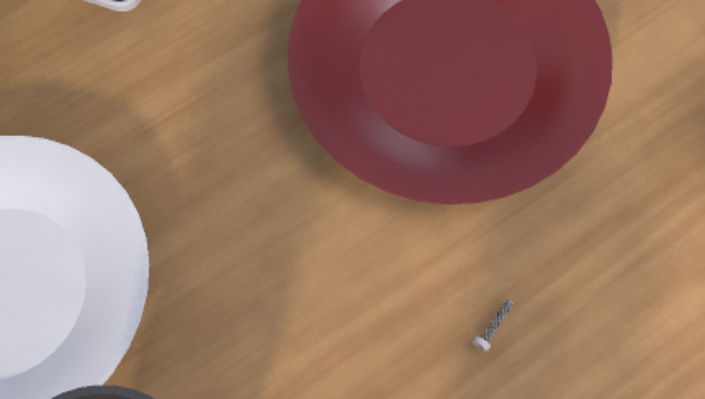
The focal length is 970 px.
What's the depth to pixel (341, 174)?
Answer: 46.1 cm
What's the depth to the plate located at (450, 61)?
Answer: 47.4 cm
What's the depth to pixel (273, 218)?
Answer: 45.5 cm
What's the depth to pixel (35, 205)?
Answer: 45.6 cm
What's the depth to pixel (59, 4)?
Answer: 49.8 cm
